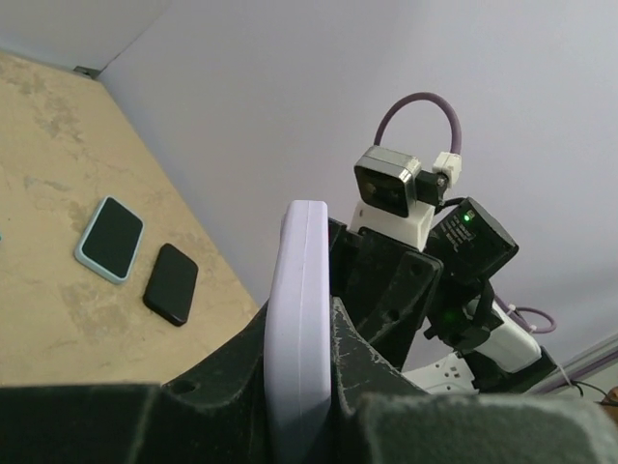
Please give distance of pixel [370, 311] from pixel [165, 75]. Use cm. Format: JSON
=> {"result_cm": 78.5}
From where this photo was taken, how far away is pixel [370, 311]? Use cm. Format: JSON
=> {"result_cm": 28.7}
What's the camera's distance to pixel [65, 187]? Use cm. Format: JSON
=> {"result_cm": 61.0}
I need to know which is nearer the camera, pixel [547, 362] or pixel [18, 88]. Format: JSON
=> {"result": "pixel [547, 362]"}
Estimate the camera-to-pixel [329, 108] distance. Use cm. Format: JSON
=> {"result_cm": 80.6}
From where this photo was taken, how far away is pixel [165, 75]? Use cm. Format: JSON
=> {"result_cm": 88.2}
